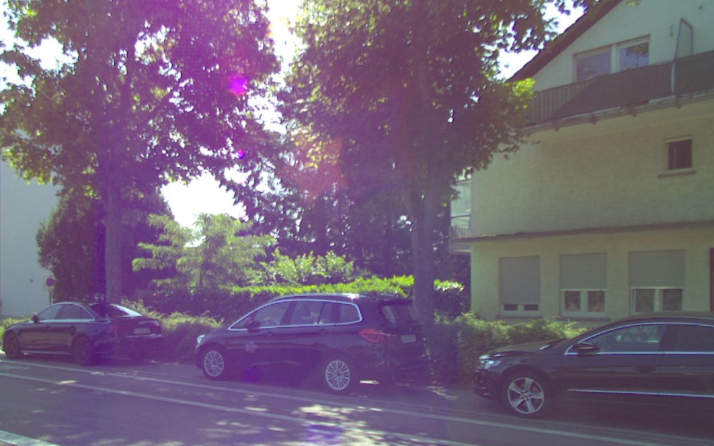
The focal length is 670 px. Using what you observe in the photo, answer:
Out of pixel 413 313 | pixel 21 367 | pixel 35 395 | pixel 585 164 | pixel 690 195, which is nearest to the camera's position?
pixel 35 395

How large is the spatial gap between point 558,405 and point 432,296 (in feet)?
14.5

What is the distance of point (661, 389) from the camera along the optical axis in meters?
8.40

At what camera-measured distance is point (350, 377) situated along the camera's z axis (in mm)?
10627

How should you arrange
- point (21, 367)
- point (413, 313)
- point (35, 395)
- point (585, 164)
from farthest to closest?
point (585, 164), point (21, 367), point (413, 313), point (35, 395)

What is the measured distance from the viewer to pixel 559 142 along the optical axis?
66.4 feet

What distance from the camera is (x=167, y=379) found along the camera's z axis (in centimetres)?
1246

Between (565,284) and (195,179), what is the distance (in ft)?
36.7

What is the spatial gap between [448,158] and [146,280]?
15404mm

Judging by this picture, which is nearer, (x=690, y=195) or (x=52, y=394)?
(x=52, y=394)

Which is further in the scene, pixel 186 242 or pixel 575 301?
pixel 186 242

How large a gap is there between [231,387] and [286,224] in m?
24.6

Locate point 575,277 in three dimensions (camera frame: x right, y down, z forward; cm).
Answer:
(585, 151, 1964)

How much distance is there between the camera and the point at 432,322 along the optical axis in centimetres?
1341

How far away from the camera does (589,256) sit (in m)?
19.5

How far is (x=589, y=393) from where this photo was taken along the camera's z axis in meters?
8.74

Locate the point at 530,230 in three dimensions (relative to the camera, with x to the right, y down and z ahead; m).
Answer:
(4.87, 0.25, 20.53)

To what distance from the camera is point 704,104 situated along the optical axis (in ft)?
56.8

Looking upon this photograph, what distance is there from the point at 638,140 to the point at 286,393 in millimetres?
12373

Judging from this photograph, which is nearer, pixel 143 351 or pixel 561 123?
pixel 143 351

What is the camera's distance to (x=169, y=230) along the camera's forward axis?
2282 cm

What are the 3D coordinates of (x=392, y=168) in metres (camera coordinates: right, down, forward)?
(0.64, -1.02, 13.63)

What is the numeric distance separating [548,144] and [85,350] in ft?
45.4
